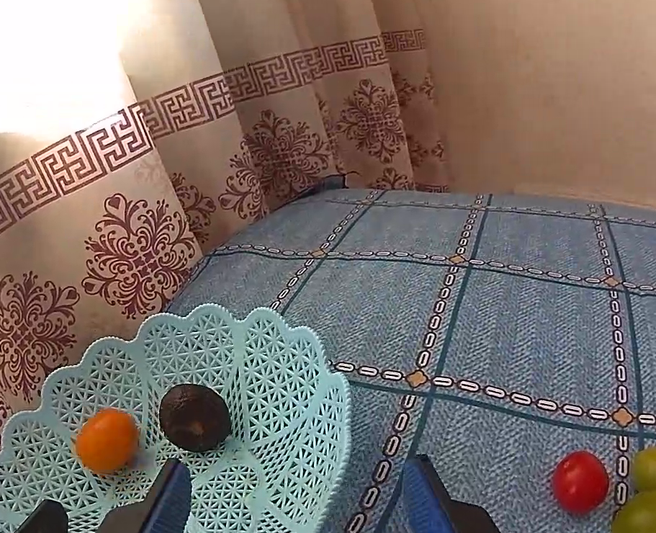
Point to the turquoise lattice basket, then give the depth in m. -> x=280, y=523, 0.184 m
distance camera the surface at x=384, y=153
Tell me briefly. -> 0.752 m from the camera.
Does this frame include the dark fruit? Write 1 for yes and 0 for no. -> 1
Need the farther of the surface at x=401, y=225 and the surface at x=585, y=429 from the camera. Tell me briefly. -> The surface at x=401, y=225, it's more distant.
